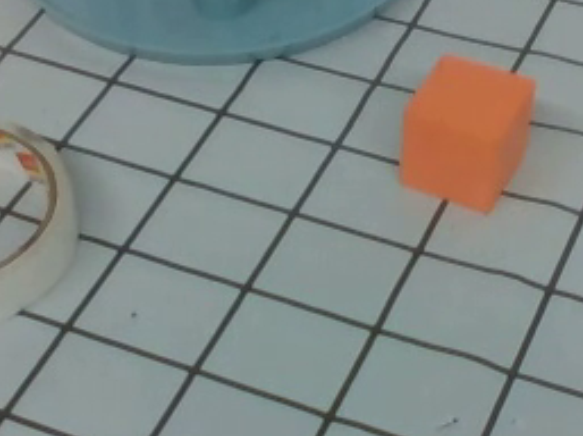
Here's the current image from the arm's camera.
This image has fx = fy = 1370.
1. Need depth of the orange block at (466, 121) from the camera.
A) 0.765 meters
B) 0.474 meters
B)
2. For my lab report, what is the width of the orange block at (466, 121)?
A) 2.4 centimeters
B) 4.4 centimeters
B)
